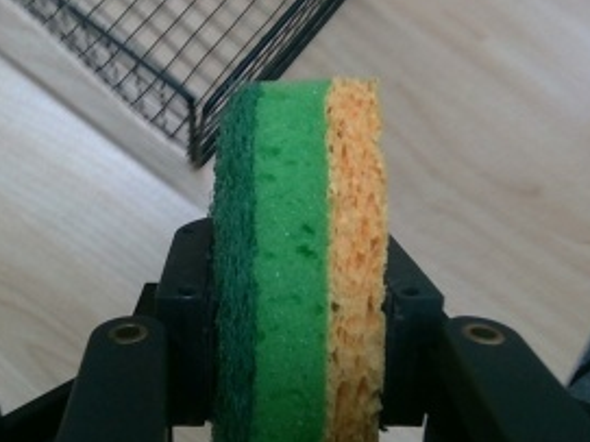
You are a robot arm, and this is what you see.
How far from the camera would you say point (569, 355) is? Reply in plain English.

26.1 centimetres.

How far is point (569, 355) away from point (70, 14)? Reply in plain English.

My estimate is 29.9 centimetres.

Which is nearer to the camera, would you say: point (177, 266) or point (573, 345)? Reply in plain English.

Point (177, 266) sits closer.

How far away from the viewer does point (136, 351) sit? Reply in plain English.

I'd estimate 6.6 centimetres.

